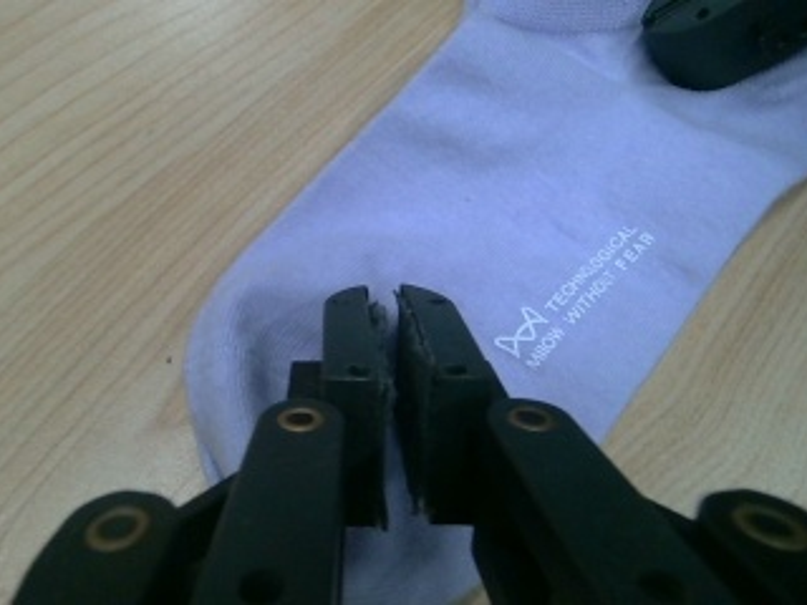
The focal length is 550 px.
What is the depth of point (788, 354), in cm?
12.0
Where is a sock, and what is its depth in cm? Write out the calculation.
Location: (553, 190)
Edge pixels: (376, 118), (650, 367)
Apparent span = √((650 − 376)² + (367 − 118)²) = 370 px
True span ≈ 8.4 cm
Depth = focal length × true span / apparent span = 550 × 8.4 / 370 = 12.5 cm
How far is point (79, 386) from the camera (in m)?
0.12
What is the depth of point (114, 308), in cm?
12.5
